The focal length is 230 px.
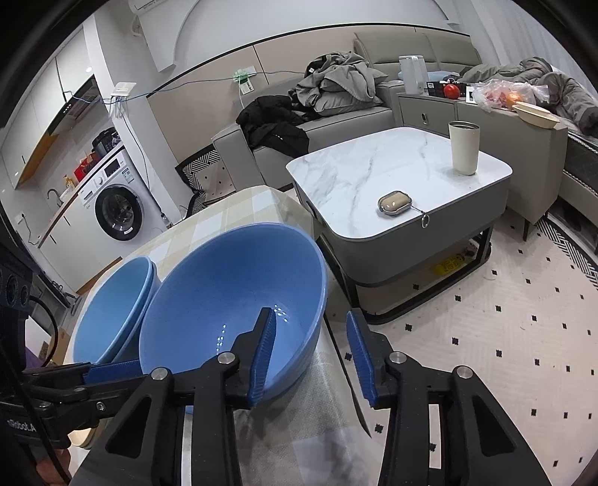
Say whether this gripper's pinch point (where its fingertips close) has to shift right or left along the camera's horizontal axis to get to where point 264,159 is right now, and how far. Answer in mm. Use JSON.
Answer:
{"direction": "left", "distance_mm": 316}

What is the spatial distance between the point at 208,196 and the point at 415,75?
2.122 m

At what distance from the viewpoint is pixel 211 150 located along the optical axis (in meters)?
2.022

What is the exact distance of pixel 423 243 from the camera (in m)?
0.517

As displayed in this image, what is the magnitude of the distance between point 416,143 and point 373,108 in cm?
100.7

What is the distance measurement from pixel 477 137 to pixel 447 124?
60.5 centimetres

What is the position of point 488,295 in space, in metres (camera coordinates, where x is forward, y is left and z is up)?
(0.654, -0.663, -0.138)

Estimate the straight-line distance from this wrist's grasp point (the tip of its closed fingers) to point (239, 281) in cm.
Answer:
13.1

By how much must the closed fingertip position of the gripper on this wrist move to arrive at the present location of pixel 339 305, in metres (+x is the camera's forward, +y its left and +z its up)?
(0.681, -0.107, -0.136)

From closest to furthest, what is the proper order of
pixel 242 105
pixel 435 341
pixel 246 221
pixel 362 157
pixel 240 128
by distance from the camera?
pixel 246 221 < pixel 435 341 < pixel 362 157 < pixel 240 128 < pixel 242 105

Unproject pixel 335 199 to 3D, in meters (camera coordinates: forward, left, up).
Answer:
(0.607, -0.068, 0.159)

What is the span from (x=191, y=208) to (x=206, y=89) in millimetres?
1213

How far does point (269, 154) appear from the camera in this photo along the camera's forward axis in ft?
4.769

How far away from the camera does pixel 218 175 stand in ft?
7.275

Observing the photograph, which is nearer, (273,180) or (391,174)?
(391,174)

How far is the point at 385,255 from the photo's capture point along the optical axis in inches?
19.83

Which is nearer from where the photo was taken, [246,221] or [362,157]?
[246,221]

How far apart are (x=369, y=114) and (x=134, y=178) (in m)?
1.916

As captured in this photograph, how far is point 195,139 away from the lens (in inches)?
74.85

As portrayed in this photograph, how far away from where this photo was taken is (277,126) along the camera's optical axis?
1381 mm

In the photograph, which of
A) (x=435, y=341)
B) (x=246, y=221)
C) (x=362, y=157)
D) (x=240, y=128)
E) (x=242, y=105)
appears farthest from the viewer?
(x=242, y=105)

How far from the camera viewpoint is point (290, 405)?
0.619 feet

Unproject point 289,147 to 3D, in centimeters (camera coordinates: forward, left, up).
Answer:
(142.4, 13.5, 74.5)

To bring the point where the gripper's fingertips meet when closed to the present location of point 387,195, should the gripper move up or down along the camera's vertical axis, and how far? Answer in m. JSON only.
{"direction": "up", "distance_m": 0.183}

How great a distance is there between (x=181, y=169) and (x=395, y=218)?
7.464 feet

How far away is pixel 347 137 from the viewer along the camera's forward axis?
1492 millimetres

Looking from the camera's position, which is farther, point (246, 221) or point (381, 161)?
point (381, 161)
